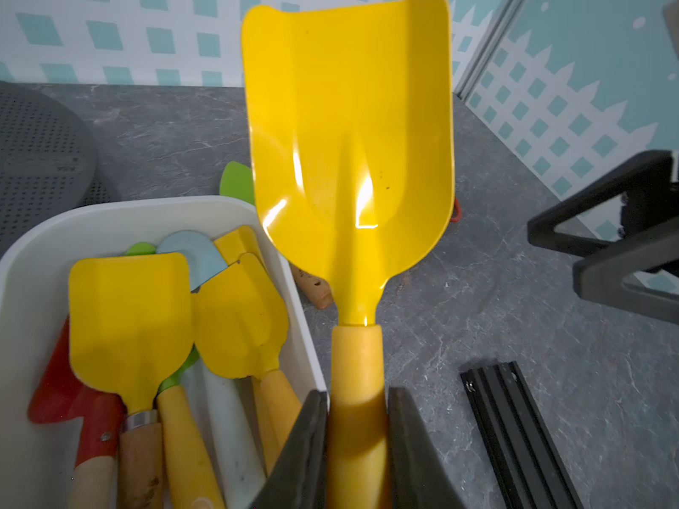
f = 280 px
farther from camera: pixel [552, 442] than the yellow shovel at [352, 145]?
=> yes
Work out which of the storage box at [138, 207] and pixel [524, 64] is closer to the camera. Reply in plain English.
=> Of the storage box at [138, 207] and pixel [524, 64], the lower depth value goes to the storage box at [138, 207].
camera to pixel [640, 26] longer than camera to pixel [266, 410]?
=> yes
